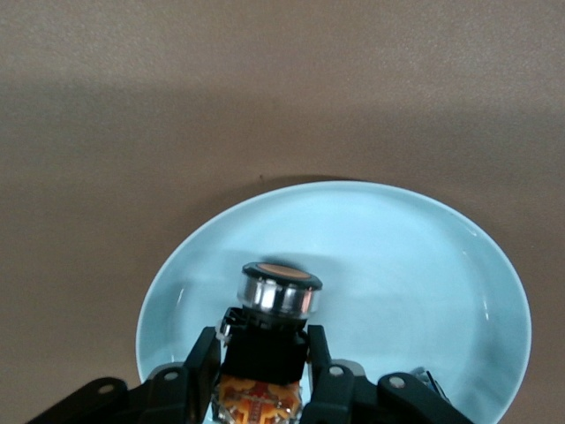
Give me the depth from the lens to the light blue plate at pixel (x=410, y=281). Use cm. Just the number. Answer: 16.2
